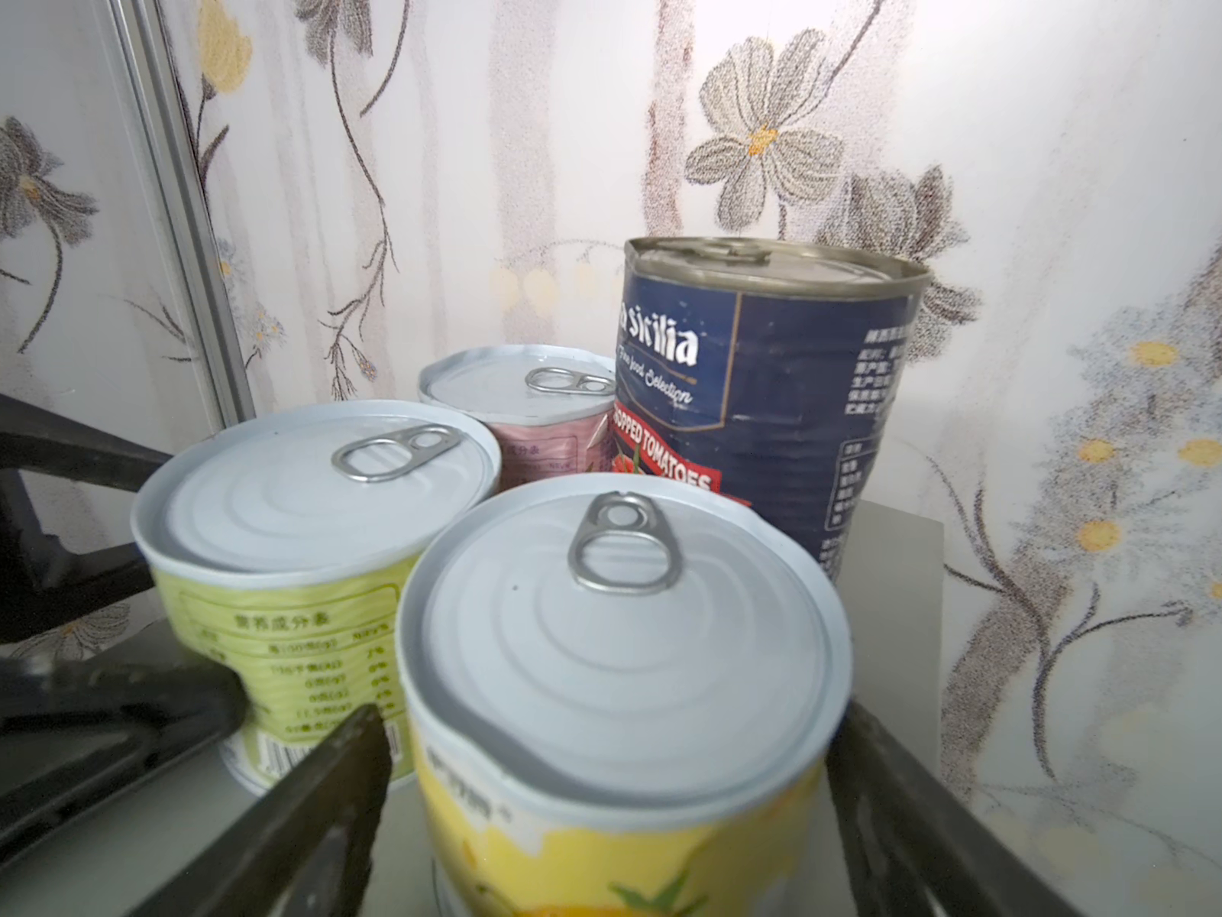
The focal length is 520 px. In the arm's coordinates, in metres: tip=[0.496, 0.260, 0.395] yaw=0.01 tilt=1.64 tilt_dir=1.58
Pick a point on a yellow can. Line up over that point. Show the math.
Yellow can: pixel (622, 636)
Where the gripper would land: (600, 736)
Error right in the picture ≈ 0.003 m
Error up in the picture ≈ -0.002 m
Picture right, in the arm's axes = (cos(yaw), sin(yaw)) = (cos(0.01), sin(0.01)) = (1.000, 0.010)
Picture up, in the arm's axes = (-sin(yaw), cos(yaw)) = (-0.010, 1.000)
Move = error right * picture right + error up * picture up = 0.003 * (1.000, 0.010) + (-0.002) * (-0.010, 1.000) = (0.003, -0.002) m
Goal = tip + move = (0.496, 0.260) + (0.003, -0.002) = (0.499, 0.258) m
Distance to move = sqrt(0.003^2 + (-0.002)^2) = 0.004 m
Lined up to begin with (within 0.02 m)? 0.004 < 0.02, so yes
